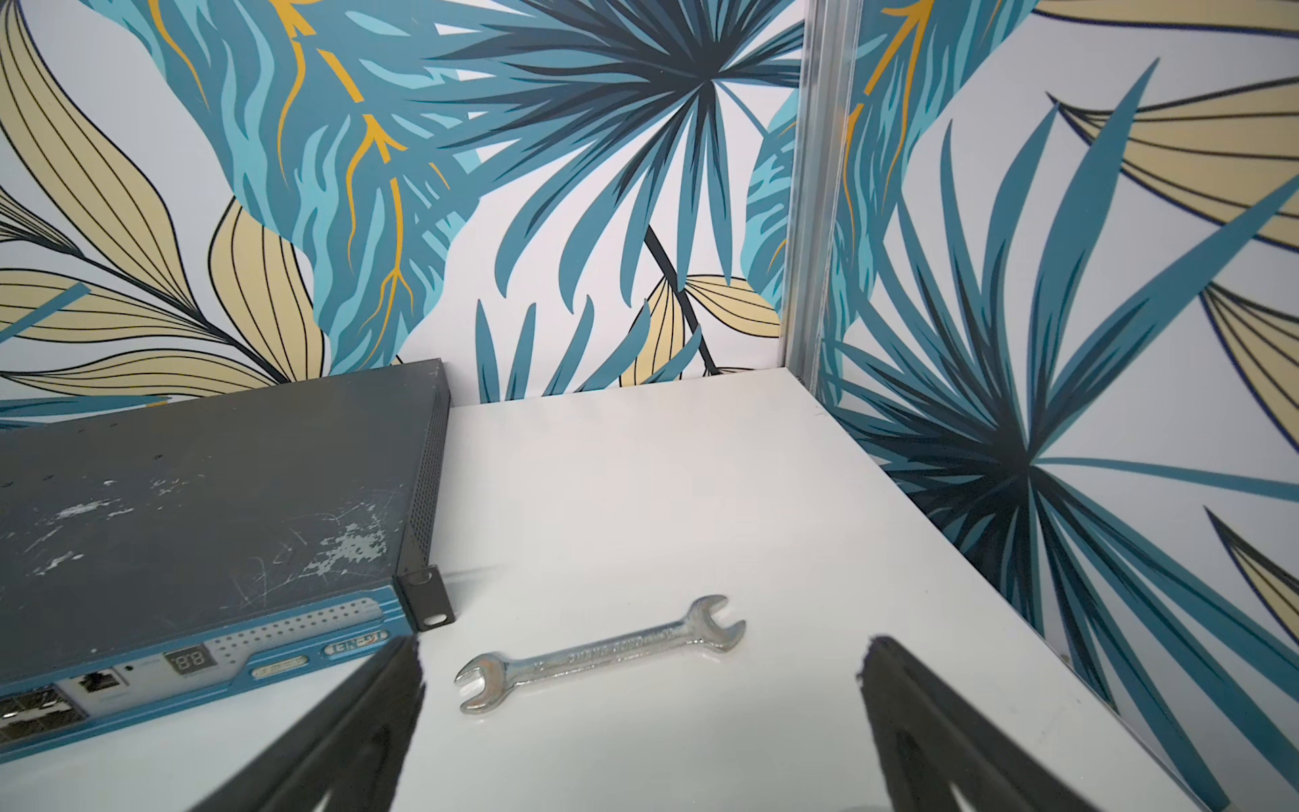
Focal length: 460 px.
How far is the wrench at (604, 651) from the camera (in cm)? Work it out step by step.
True span ~ 12.2 cm
Endpoints: (484, 682), (715, 624)
Span in pixels = sqrt((715 - 484)**2 + (682 - 624)**2) = 238 px
Depth = focal length * true span / span in pixels = 460 * 12.2 / 238 = 23.6 cm
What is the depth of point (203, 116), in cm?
37.4
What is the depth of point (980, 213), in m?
0.29
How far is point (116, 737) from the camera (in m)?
0.22
